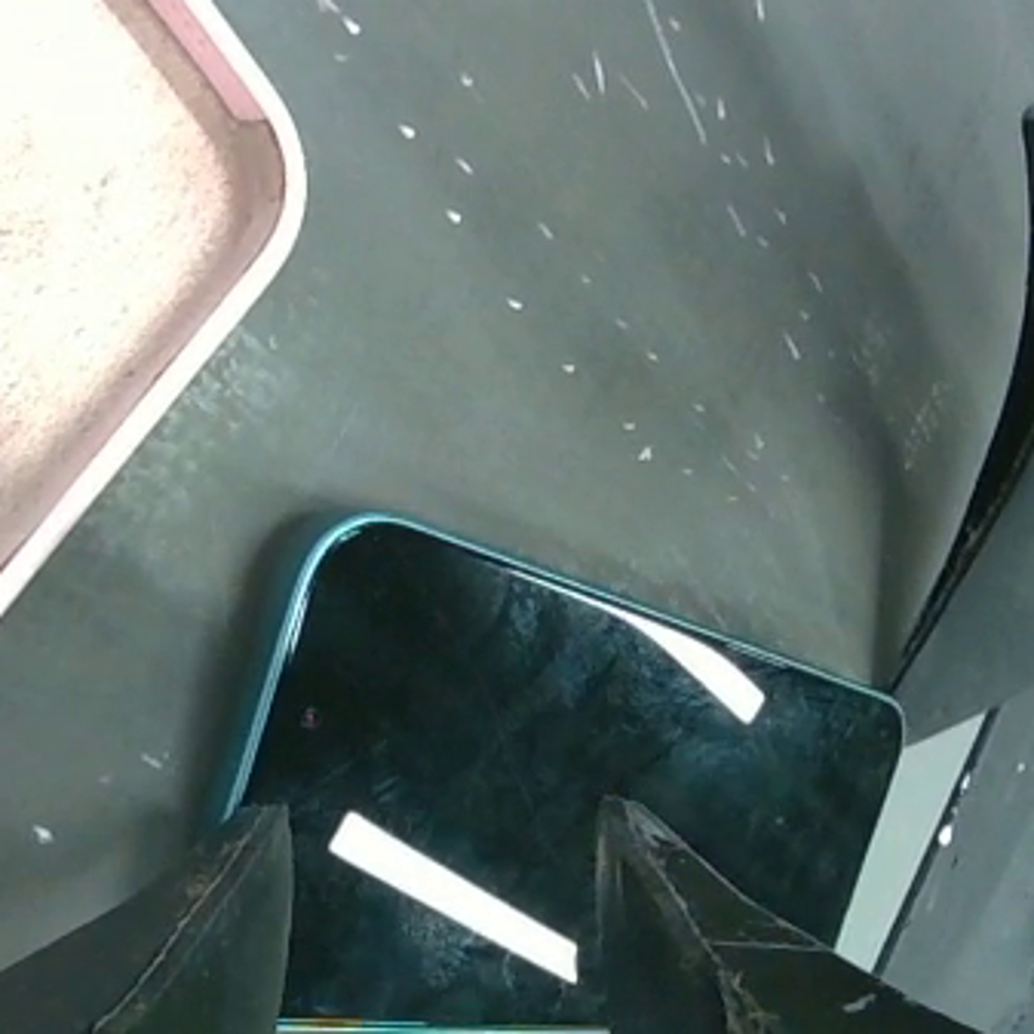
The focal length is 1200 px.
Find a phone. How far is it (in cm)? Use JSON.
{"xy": [455, 701], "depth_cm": 16.8}
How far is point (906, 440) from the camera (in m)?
0.241
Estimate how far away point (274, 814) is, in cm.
14.3
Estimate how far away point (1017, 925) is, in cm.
30.1
